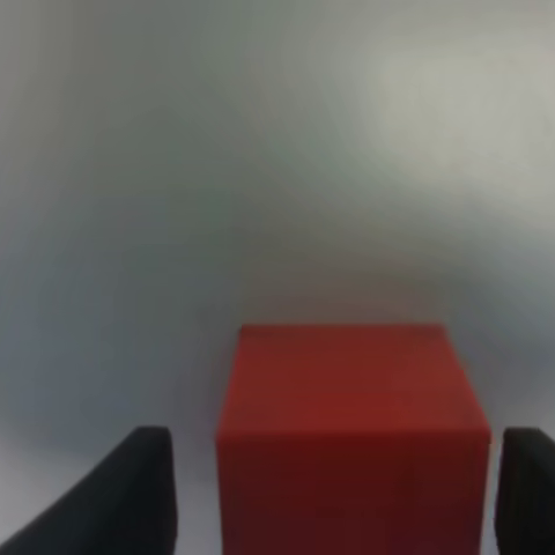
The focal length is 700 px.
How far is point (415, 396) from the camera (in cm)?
11.2
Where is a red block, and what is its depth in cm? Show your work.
Location: (354, 435)
Opposite edges: (217, 439), (490, 439)
Apparent size = 490 - 217 = 273 px
Actual size: about 4.0 cm
Distance from the camera = focal length * actual size / apparent size = 700 * 4.0 / 273 = 10.3 cm
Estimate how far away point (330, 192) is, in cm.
12.7
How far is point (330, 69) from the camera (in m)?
0.118
